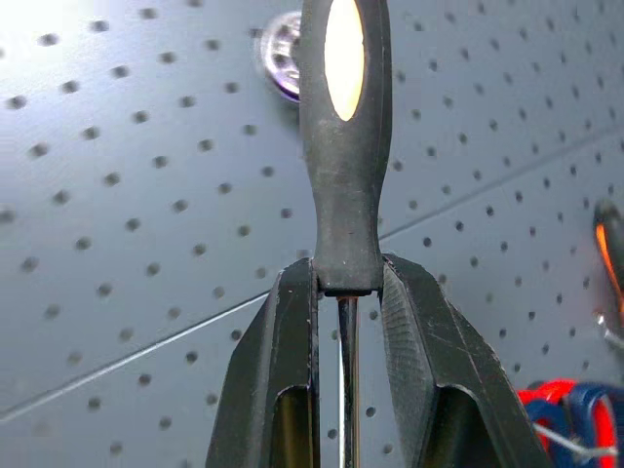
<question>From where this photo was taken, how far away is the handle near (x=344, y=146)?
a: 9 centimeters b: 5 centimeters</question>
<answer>a</answer>
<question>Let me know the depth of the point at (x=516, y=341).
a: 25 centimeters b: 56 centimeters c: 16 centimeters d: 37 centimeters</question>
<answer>a</answer>
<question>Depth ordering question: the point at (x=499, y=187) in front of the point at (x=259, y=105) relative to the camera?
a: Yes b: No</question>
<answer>b</answer>
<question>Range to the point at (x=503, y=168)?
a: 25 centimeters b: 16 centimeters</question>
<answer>a</answer>
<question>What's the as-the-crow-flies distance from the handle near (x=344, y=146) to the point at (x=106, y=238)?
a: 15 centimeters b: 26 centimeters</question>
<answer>a</answer>
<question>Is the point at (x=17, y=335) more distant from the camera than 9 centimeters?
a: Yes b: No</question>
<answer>a</answer>
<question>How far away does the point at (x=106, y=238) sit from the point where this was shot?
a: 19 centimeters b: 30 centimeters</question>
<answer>a</answer>
